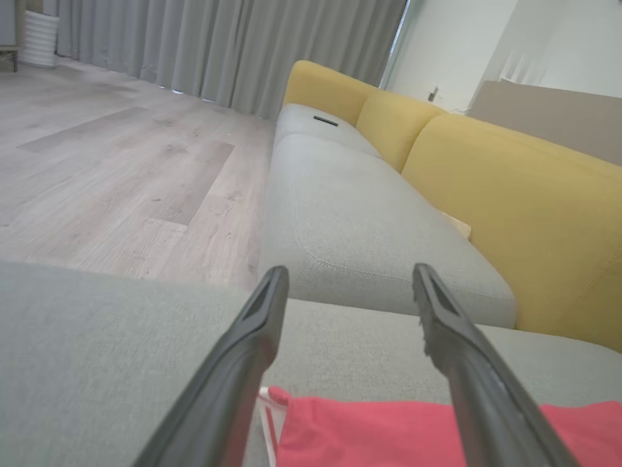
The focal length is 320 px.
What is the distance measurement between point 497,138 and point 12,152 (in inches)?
69.37

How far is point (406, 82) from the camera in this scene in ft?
8.75

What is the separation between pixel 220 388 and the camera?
0.215 ft

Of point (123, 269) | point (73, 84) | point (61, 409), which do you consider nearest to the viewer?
point (61, 409)

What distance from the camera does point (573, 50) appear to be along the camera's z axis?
138.6 cm

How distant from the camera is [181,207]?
128.8 centimetres

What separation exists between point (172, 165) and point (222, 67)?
6.898 ft

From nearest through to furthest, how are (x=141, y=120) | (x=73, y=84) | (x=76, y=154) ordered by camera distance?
(x=76, y=154), (x=141, y=120), (x=73, y=84)

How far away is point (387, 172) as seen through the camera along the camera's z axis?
4.163 feet

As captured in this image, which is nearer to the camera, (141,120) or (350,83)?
(141,120)

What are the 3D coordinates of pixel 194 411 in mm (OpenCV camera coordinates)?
(-22, 34, 61)

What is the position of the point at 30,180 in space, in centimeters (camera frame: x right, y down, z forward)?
(-93.6, -17.7, 113.9)

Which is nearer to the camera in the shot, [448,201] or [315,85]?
[448,201]

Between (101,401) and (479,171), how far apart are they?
43.16 inches

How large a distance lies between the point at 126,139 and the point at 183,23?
1.98 meters

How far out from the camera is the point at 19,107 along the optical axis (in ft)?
5.58

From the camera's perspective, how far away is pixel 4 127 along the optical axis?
4.760 feet

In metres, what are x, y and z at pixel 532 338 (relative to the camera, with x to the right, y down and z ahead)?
(0.369, 0.176, 0.478)

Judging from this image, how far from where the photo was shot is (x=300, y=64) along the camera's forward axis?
2609 millimetres

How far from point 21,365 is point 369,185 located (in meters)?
0.85

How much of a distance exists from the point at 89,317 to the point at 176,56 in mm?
3557

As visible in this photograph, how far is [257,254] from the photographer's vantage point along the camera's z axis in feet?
3.72

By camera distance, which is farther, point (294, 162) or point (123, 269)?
point (294, 162)
